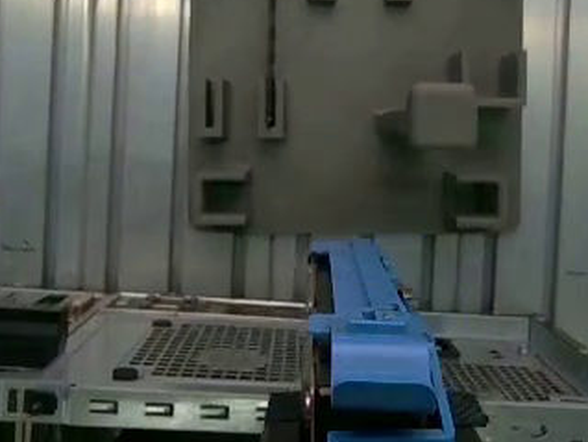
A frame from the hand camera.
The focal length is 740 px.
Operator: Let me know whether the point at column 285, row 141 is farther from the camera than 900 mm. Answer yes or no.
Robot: no
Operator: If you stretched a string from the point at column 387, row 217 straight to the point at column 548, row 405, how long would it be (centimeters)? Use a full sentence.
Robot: Measured in 3D, the distance from the point at column 387, row 217 to the point at column 548, row 405 is 18.2 cm.
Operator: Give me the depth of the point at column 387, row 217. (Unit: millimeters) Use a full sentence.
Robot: From where the picture was taken, the point at column 387, row 217 is about 462 mm away.
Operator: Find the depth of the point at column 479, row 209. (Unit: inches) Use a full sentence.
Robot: Relative to the camera, the point at column 479, row 209 sits at a depth of 17.1 in.
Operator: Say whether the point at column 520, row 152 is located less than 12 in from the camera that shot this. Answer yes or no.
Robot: no
